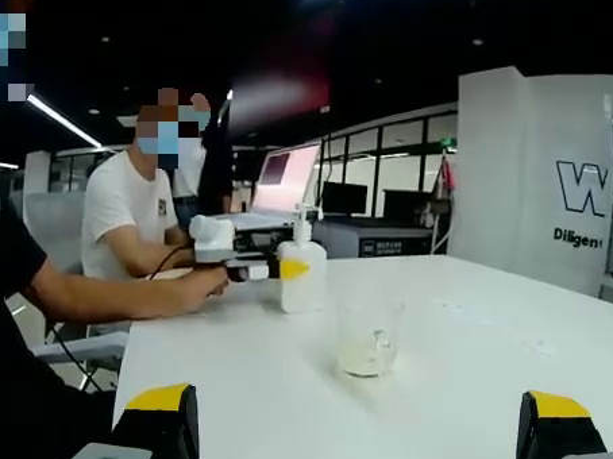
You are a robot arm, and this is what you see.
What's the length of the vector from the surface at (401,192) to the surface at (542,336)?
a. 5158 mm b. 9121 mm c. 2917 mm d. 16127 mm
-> c
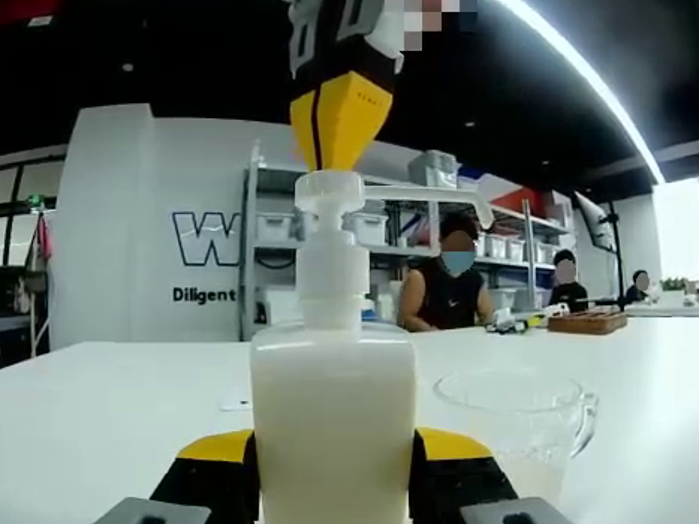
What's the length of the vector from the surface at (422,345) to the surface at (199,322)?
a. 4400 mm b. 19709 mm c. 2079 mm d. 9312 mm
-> c
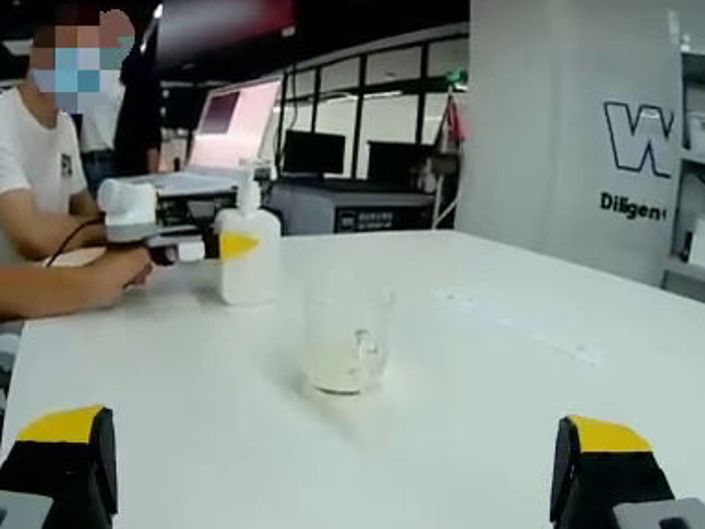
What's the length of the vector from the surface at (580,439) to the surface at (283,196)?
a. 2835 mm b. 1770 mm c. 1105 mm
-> a
